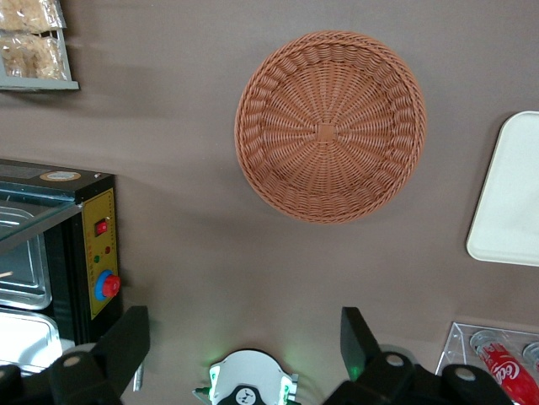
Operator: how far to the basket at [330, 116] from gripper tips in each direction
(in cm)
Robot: 11.0 cm to the right / 13.7 cm up / 39.7 cm forward.
